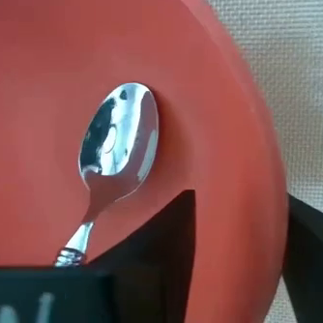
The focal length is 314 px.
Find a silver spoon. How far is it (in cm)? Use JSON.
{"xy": [119, 141], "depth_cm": 12.7}
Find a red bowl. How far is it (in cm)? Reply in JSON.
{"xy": [9, 90], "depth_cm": 13.9}
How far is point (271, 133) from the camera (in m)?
0.080
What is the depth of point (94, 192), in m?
0.135
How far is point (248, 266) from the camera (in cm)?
9.6
